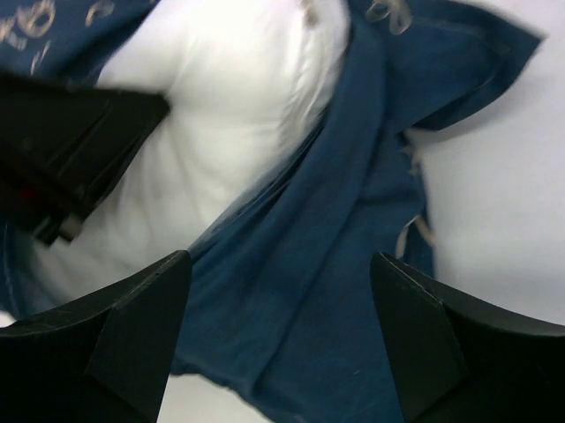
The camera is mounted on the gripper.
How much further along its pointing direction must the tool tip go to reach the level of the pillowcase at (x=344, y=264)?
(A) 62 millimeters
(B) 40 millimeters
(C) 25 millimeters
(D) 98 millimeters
(B) 40 millimeters
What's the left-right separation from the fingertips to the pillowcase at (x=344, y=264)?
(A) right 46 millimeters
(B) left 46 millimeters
(A) right 46 millimeters
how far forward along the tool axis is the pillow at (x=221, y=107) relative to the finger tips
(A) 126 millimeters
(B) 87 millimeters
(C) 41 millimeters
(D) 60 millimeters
(B) 87 millimeters
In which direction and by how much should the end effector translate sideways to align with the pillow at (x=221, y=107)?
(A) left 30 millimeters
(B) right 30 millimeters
(A) left 30 millimeters
